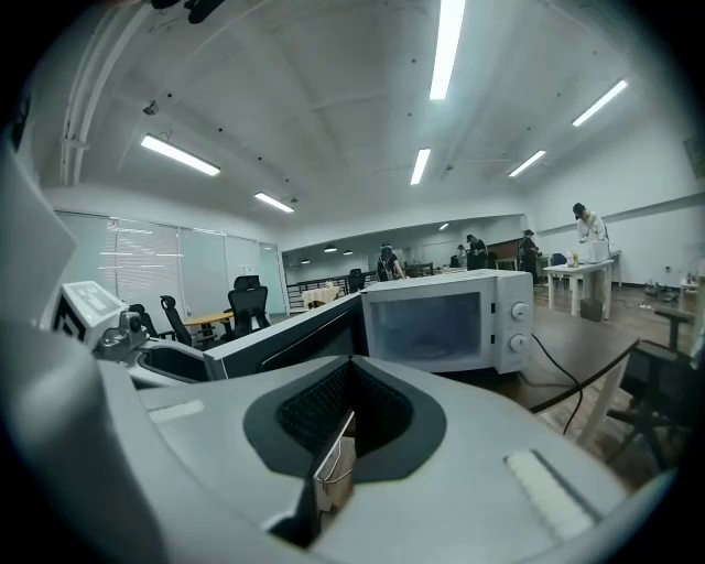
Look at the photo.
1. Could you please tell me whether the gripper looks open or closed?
It looks closed or nearly closed.
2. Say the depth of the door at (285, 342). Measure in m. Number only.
0.18
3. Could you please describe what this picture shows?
A wide-angle view from a gripper camera shows a white microwave on a table in a large, bright room with office chairs, long ceiling lights and several people in the background.
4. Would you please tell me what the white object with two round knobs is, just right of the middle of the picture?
It is a microwave oven.
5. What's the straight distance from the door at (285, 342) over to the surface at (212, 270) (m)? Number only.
4.42
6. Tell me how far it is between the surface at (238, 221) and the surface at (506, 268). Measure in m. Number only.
8.34
